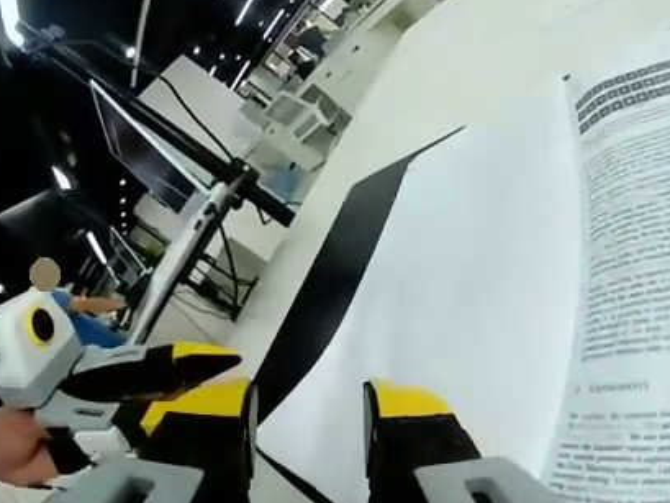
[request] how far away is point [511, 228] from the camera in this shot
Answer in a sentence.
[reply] Along the camera's viewing axis, point [511, 228] is 177 millimetres out.
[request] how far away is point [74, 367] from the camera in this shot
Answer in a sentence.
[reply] Along the camera's viewing axis, point [74, 367] is 188 millimetres out.
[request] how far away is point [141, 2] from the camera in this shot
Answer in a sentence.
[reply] Along the camera's viewing axis, point [141, 2] is 2429 millimetres out.
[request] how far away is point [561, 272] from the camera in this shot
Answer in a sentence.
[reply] Along the camera's viewing axis, point [561, 272] is 134 millimetres out.
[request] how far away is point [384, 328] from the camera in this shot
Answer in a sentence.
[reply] Along the camera's viewing axis, point [384, 328] is 223 millimetres out.
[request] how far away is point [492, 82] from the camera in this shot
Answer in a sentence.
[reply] Along the camera's viewing axis, point [492, 82] is 297 millimetres out.
